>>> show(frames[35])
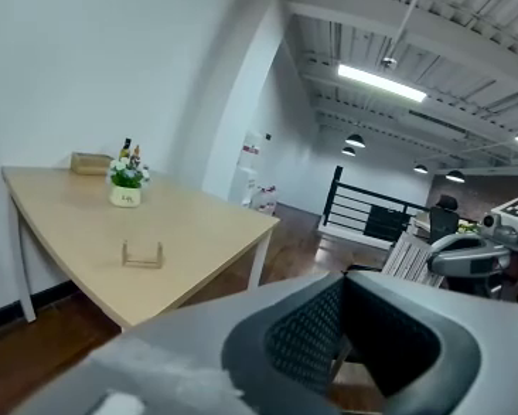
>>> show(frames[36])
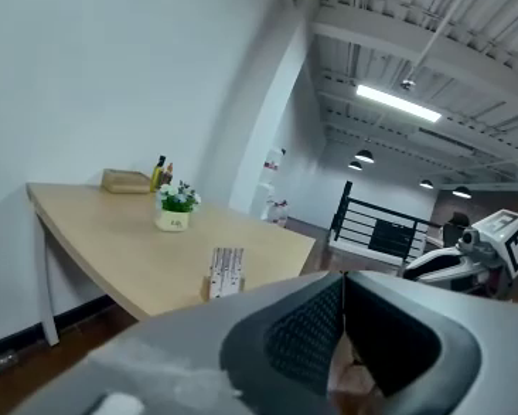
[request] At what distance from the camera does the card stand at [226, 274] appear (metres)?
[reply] 0.56
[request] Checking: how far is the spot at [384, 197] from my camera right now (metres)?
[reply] 4.00
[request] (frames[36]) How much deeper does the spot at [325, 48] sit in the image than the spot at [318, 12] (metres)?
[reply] 0.83
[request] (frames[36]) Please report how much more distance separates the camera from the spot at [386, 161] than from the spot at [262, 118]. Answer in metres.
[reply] 2.21
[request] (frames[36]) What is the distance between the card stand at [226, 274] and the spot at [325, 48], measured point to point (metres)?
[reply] 3.13
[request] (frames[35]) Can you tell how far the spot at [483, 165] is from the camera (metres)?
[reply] 2.89
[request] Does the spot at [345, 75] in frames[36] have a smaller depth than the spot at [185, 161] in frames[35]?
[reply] no
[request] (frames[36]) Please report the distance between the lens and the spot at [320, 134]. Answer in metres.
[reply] 4.24
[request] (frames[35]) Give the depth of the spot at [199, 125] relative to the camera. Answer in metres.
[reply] 1.70
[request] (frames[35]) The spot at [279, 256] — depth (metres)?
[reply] 2.65
